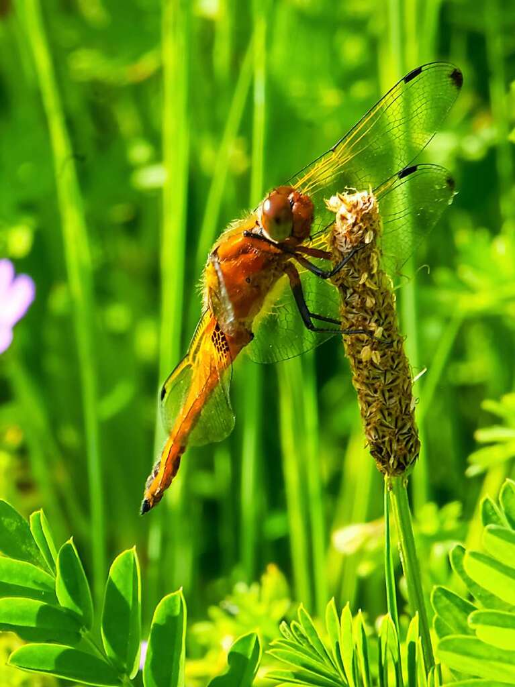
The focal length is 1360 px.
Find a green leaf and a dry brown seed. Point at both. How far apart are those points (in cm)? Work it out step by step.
Green leaf: at (122, 613), depth ~ 13.8 cm
Dry brown seed: at (381, 321), depth ~ 13.9 cm
Gap across the image ~ 4.0 cm
Depth gap = 13.9 - 13.8 = 0.1 cm
Total distance = sqrt(gap across the image**2 + depth gap**2) = sqrt(4.0**2 + 0.1**2) = 4.0 cm
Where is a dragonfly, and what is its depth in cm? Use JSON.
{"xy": [295, 257], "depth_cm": 17.7}
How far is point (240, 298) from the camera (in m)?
0.18
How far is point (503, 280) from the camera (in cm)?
20.8
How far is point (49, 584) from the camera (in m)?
0.14
